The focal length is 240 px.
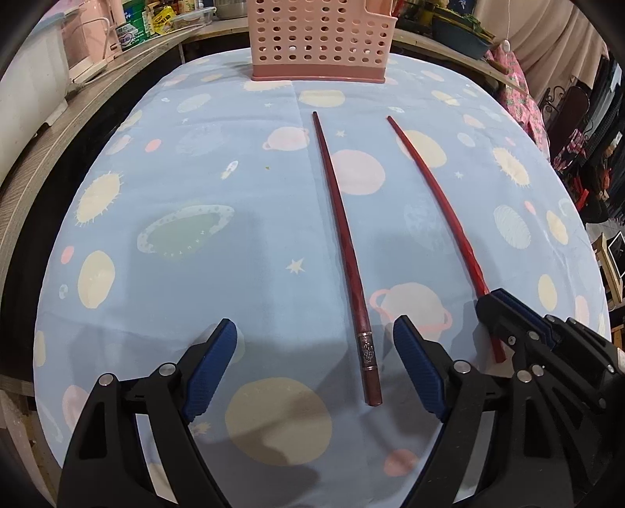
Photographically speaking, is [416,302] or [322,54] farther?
[322,54]

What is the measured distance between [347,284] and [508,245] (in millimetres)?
147

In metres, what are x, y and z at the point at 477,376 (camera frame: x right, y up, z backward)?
(0.058, -0.044, -0.062)

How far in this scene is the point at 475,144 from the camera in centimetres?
21.0

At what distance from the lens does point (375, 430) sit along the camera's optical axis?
97 mm

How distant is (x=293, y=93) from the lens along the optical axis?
0.745ft

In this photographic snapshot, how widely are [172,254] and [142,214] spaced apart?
52mm

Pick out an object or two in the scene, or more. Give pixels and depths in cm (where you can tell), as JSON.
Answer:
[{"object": "wooden counter", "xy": [78, 102]}, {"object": "pink perforated utensil basket", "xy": [322, 39]}, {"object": "blue planet-print cloth", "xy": [195, 164], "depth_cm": 17.2}]

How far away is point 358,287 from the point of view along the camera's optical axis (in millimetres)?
130

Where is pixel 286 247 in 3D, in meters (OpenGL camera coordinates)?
(-0.016, 0.004, -0.142)

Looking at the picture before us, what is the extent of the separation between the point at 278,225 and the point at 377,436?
0.14 metres

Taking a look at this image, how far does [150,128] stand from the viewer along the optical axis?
0.20 m

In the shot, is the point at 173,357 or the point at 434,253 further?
the point at 434,253

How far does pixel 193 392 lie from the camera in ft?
0.21

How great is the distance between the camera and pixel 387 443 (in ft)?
0.31

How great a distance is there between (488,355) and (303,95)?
0.29 meters

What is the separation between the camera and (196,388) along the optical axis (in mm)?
68

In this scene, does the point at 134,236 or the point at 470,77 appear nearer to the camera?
the point at 134,236
